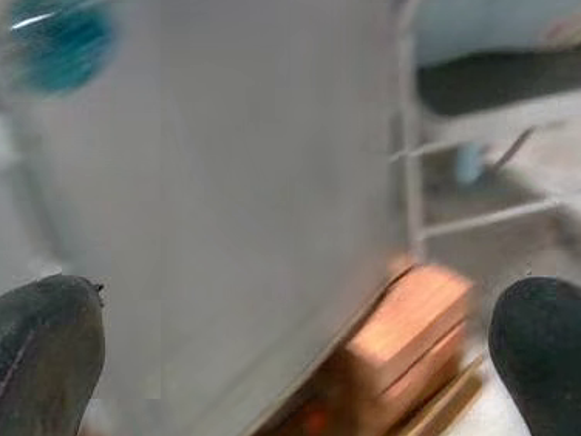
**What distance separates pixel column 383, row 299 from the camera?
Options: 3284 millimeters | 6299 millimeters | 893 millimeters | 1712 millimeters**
893 millimeters

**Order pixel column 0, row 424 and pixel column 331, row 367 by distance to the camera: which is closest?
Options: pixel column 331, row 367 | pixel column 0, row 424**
pixel column 0, row 424

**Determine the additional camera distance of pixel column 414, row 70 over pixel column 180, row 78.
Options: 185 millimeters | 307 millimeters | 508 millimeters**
508 millimeters

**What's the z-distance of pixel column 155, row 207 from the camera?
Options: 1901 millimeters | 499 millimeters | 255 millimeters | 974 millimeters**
499 millimeters

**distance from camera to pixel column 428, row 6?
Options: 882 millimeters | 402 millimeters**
882 millimeters

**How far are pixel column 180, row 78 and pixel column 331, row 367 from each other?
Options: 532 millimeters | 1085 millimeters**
532 millimeters

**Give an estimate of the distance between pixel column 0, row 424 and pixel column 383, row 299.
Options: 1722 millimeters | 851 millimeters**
851 millimeters

